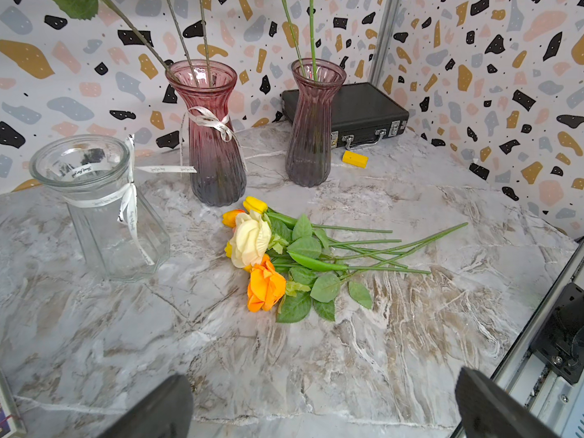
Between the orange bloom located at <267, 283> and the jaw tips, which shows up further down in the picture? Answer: The jaw tips
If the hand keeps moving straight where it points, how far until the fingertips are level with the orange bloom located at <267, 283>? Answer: Roughly 10.3 in
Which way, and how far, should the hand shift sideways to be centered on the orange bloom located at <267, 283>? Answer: Left 3.2 in
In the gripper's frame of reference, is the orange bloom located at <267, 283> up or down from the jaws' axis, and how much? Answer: Down 6.2 in
